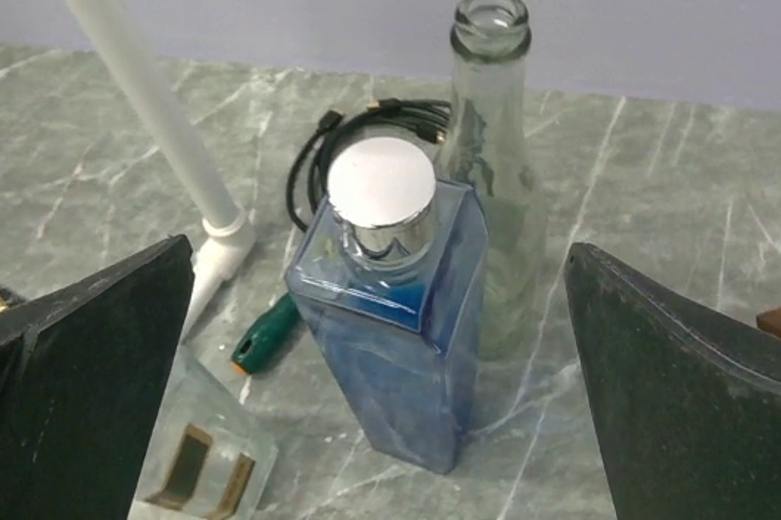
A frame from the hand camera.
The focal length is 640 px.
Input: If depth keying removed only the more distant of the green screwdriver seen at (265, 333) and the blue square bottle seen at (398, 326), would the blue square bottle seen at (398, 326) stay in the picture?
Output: yes
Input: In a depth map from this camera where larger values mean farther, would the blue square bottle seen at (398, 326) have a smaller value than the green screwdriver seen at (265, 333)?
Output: yes
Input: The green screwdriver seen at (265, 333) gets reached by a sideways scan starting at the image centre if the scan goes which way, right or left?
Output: left
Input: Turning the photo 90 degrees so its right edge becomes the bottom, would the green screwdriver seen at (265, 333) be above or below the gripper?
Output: above
